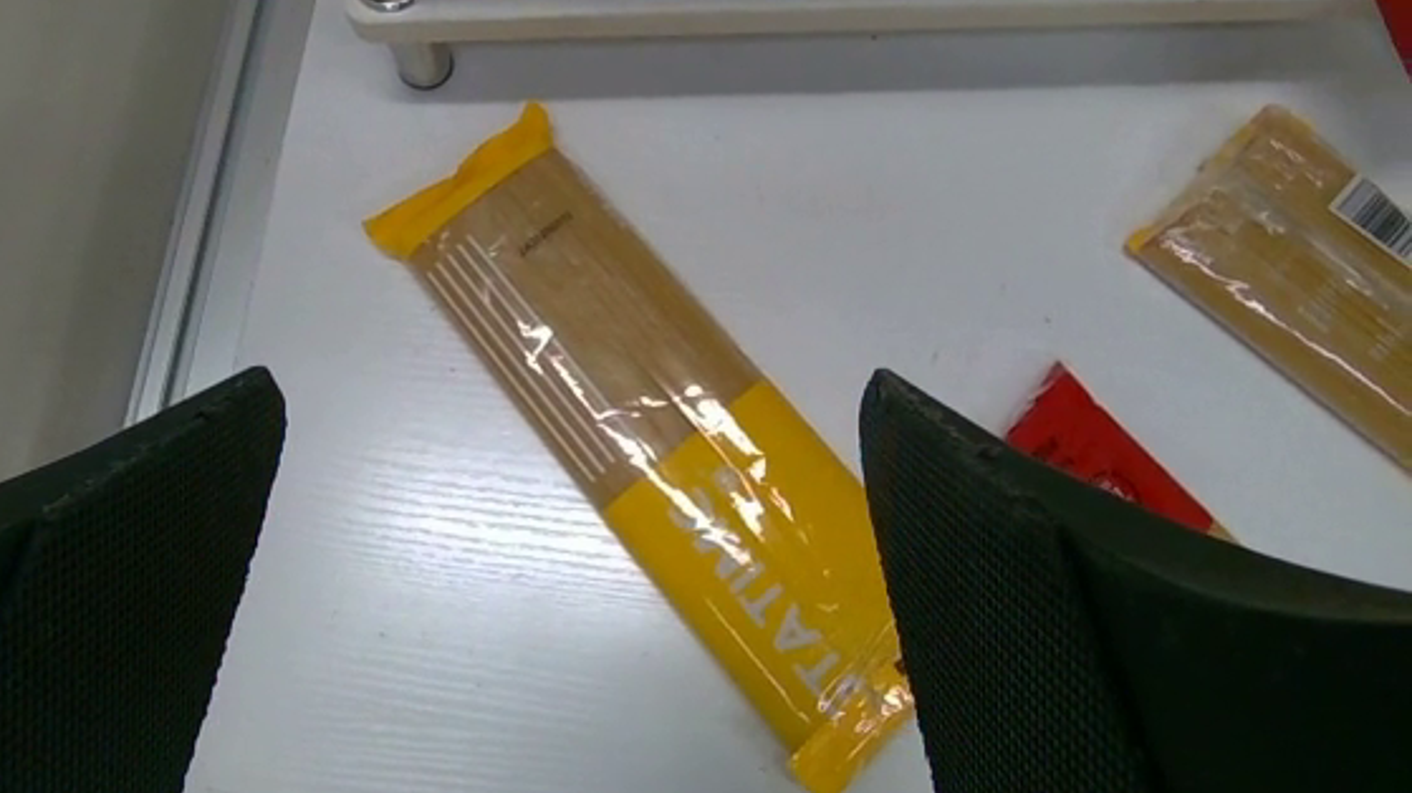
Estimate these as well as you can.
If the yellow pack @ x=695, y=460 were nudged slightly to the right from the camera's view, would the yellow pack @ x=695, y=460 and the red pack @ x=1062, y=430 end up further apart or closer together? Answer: closer together
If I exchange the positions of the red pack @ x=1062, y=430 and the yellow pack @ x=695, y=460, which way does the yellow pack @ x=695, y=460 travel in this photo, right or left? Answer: right
